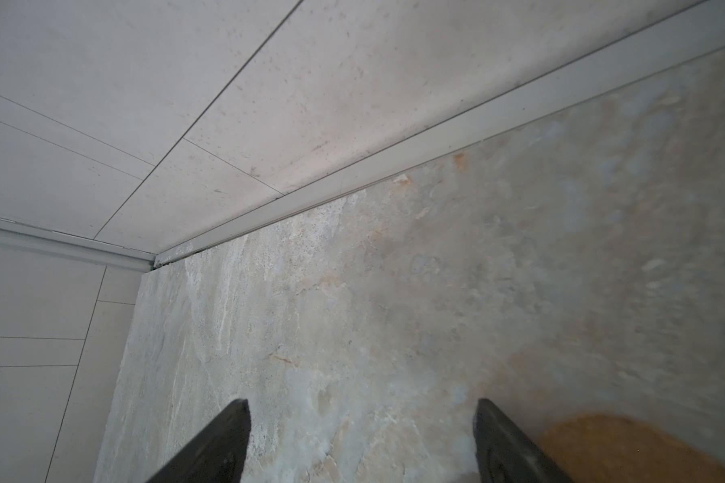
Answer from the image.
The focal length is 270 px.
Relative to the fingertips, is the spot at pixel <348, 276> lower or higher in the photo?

higher

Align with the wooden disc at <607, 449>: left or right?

right

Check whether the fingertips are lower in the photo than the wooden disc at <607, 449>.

no

